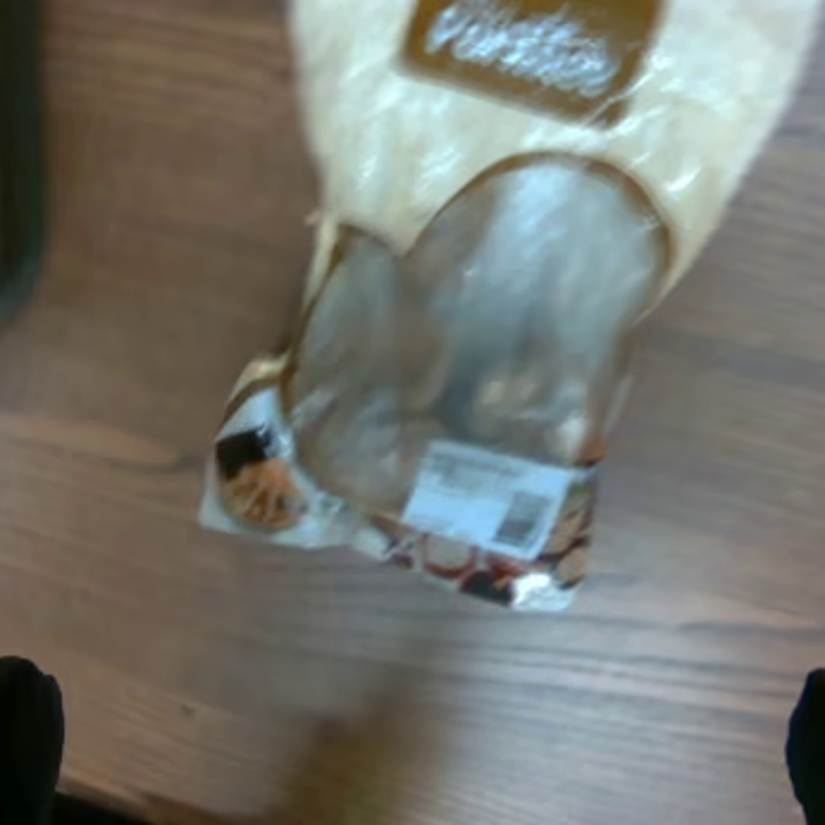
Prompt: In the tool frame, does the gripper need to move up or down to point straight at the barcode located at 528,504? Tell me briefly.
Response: The gripper should go down.

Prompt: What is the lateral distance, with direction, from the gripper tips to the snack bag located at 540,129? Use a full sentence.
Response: The lateral offset of the snack bag from the gripper fingertips is 3.6 cm right.

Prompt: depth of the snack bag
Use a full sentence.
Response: From the look of it, the snack bag is 22.6 cm from the camera.

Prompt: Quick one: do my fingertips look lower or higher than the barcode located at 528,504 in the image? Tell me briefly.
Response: In the image, the fingertips appear lower than the barcode located at 528,504.

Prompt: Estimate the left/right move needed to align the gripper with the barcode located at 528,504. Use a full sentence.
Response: The left/right gap between the gripper fingers and the barcode located at 528,504 measures 3.7 cm right.

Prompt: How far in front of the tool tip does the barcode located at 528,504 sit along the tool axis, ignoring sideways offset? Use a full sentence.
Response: The forward distance from the fingertips along the gripper's pointing direction to the barcode located at 528,504 is 15.0 cm.

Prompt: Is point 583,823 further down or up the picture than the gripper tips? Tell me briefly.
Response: In the picture, point 583,823 appears further down.

